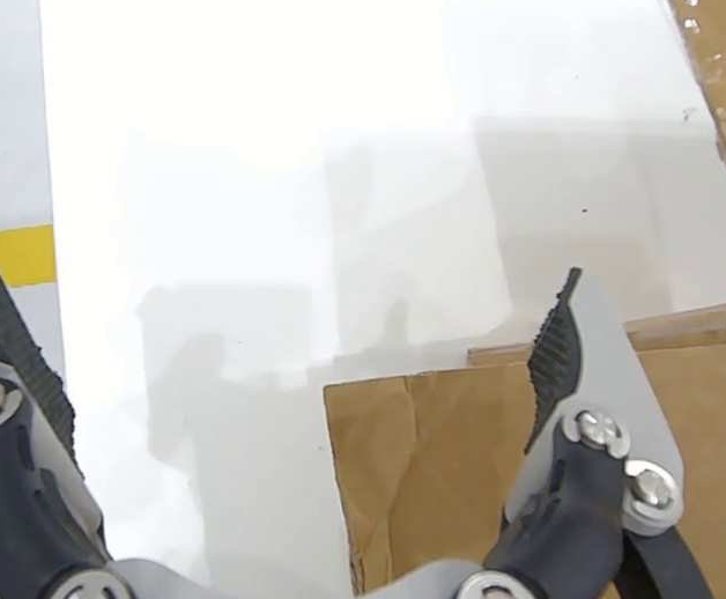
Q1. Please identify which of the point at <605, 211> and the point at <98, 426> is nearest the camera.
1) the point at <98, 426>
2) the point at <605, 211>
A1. 1)

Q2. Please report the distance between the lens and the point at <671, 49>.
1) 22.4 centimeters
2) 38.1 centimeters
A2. 2)

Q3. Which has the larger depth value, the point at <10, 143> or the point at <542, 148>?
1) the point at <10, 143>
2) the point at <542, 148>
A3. 1)

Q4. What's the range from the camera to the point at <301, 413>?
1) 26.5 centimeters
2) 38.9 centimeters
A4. 1)

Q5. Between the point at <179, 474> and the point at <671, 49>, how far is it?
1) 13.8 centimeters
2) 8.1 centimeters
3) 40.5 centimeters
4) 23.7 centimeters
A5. 3)

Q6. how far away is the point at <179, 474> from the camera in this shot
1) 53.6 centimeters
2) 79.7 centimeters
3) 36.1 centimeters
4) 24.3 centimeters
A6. 4)

